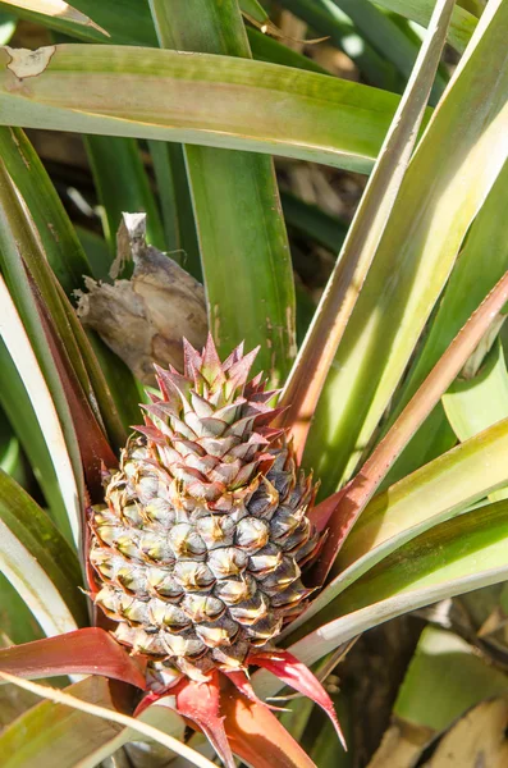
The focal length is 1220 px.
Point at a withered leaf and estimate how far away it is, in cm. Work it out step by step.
Location: (145, 305)
Opposite edges: (123, 215), (154, 384)
Size in the image = sqrt((154 - 123)**2 + (384 - 215)**2) = 172 px
Actual size ~ 10.3 cm
Depth = focal length * actual size / size in the image = 1220 * 10.3 / 172 = 73.1 cm
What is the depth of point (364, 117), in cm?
70.5
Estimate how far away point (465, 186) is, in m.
0.646
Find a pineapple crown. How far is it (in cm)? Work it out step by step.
Location: (213, 426)
Opposite edges: (209, 334), (220, 510)
Size in the image = sqrt((220 - 209)**2 + (510 - 334)**2) = 176 px
Actual size ~ 8.4 cm
Depth = focal length * actual size / size in the image = 1220 * 8.4 / 176 = 58.2 cm
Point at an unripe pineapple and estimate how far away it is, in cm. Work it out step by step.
Location: (204, 522)
Opposite edges: (191, 676), (211, 341)
Size in the image = sqrt((211 - 191)**2 + (676 - 341)**2) = 336 px
Actual size ~ 16.4 cm
Depth = focal length * actual size / size in the image = 1220 * 16.4 / 336 = 59.5 cm
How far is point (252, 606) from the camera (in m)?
0.599
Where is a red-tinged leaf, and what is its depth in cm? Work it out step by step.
Location: (298, 681)
Opposite edges: (265, 652), (346, 745)
Size in the image = sqrt((346 - 265)**2 + (745 - 652)**2) = 123 px
Actual size ~ 6.1 cm
Depth = focal length * actual size / size in the image = 1220 * 6.1 / 123 = 60.5 cm
